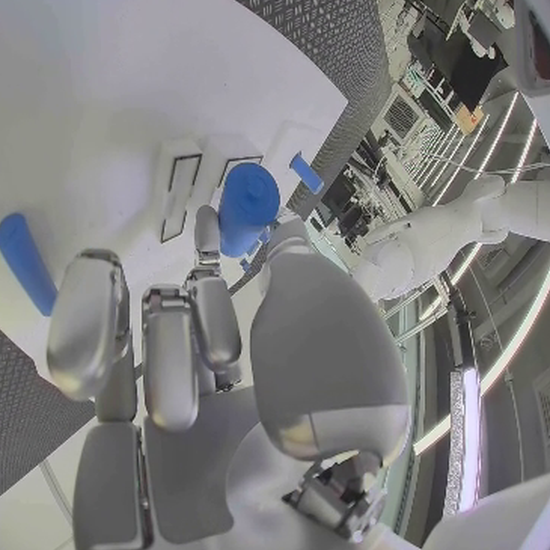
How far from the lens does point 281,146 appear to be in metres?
0.187

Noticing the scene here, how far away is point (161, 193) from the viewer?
0.099 m

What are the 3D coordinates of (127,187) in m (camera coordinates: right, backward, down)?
(-0.075, -0.082, -0.036)

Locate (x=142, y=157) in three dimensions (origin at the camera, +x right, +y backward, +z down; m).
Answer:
(-0.064, -0.079, -0.047)

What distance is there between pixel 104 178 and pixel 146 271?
0.091 m

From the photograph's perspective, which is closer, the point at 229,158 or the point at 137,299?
the point at 229,158

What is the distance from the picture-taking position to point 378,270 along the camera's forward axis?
321 millimetres

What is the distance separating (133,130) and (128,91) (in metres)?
0.016

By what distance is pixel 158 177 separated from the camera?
9.4 centimetres

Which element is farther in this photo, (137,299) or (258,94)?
(137,299)

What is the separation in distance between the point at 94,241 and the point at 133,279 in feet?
0.196

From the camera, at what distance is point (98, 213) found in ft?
0.247

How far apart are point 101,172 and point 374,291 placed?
36.5 cm

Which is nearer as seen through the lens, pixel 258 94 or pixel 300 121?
pixel 258 94

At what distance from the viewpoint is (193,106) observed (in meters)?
0.084

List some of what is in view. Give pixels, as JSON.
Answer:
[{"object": "blue cylinder", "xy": [249, 204]}]

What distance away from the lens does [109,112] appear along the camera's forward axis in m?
0.052

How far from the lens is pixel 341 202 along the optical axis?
1849mm
